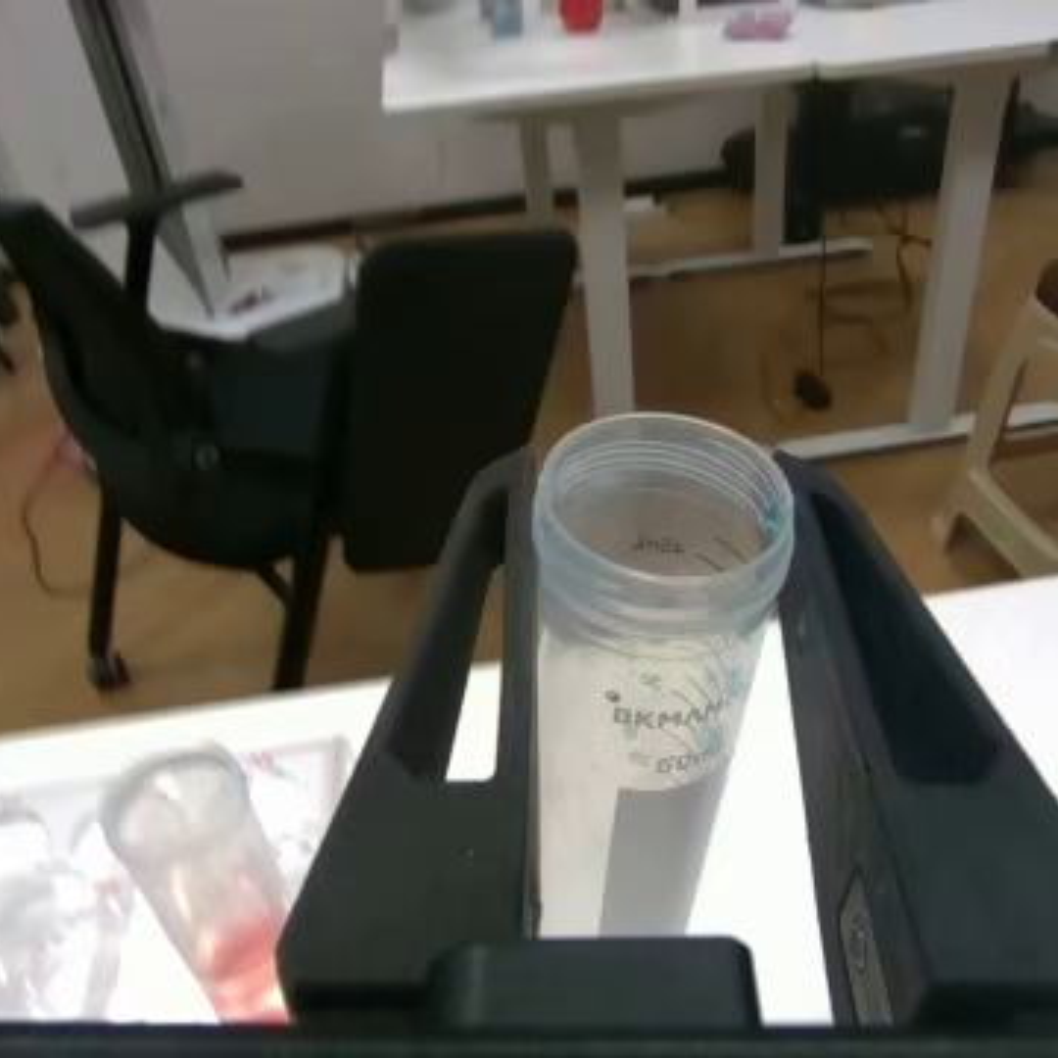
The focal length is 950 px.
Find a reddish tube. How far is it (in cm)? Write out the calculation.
Position in the image: (201, 883)
Edges: (154, 913), (277, 864)
Apparent size = √((277 - 154)² + (913 - 864)²) = 132 px
Physical size ≈ 2.8 cm
Depth = focal length · physical size / apparent size = 950 · 2.8 / 132 = 20.2 cm
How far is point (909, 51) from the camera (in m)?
1.297
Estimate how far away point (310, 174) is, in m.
2.873
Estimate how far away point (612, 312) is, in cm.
151.8
